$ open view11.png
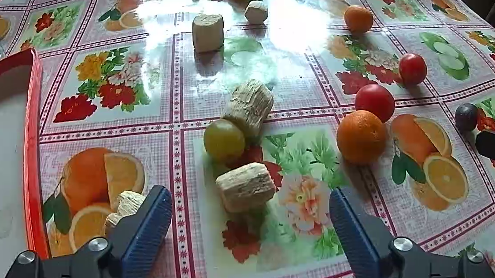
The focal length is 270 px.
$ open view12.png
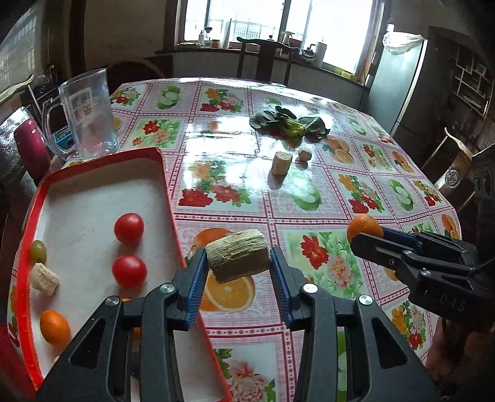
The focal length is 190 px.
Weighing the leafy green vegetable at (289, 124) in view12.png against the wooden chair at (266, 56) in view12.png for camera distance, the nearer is the leafy green vegetable.
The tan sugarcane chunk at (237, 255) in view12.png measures 4 centimeters across.
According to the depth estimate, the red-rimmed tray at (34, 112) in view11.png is 17 centimeters from the camera.
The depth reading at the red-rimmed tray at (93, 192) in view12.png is 21 centimeters.
